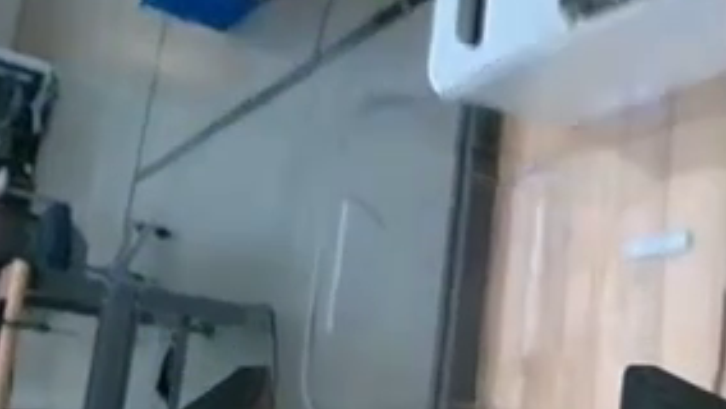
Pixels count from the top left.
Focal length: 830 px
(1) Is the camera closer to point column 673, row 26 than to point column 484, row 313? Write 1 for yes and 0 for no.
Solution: 1
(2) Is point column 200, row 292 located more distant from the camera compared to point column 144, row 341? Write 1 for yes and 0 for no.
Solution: 1
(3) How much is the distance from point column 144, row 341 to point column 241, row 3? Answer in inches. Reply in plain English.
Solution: Around 65.9 inches, point to point.
